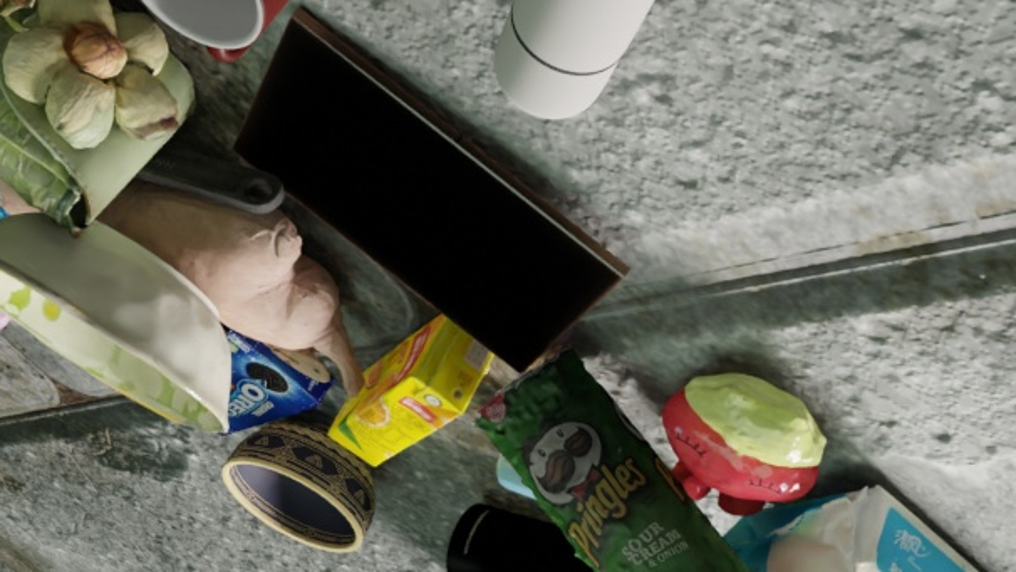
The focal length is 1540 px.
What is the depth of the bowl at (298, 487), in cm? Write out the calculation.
Endpoints: (237, 444), (363, 540)
True size: about 11.5 cm
Size in pixels = sqrt((363 - 237)^2 + (540 - 444)^2) = 158 px
Depth = focal length * true size / size in pixels = 1540 * 11.5 / 158 = 112.1 cm
